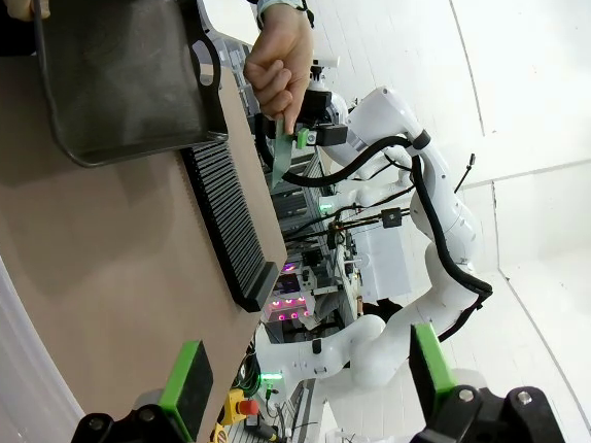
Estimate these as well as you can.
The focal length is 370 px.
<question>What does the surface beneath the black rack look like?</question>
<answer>A plain brown tabletop</answer>
<question>Range to point (551,295)?</question>
<answer>368 cm</answer>
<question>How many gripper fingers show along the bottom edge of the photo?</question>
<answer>Two</answer>
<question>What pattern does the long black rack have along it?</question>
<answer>Narrow parallel ridges and slots</answer>
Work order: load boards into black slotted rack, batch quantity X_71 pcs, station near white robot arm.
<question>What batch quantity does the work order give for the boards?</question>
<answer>X_71 pcs</answer>
<question>Measured from the camera, is the rack at pixel (227,219) farther than point (265,269)?</question>
<answer>no</answer>
